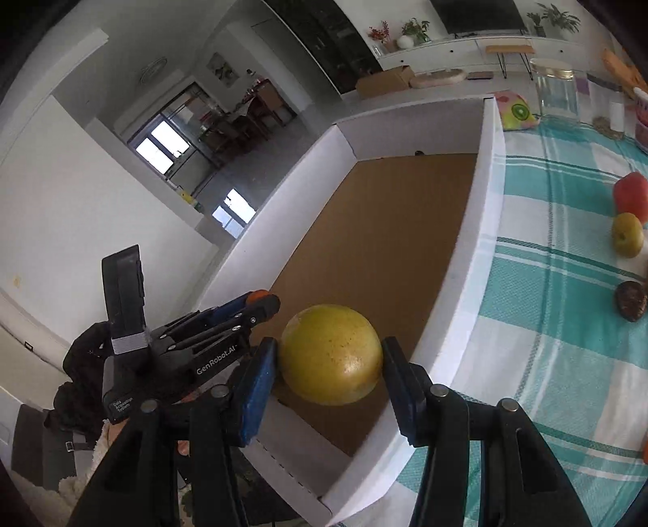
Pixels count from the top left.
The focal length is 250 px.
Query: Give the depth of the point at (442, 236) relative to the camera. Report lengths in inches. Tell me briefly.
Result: The depth of the point at (442, 236) is 10.4 inches.
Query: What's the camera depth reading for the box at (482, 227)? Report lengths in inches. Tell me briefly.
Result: Looking through the camera, the box at (482, 227) is about 5.7 inches away.
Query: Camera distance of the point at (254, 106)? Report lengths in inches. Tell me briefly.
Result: The camera is separated from the point at (254, 106) by 125.2 inches.
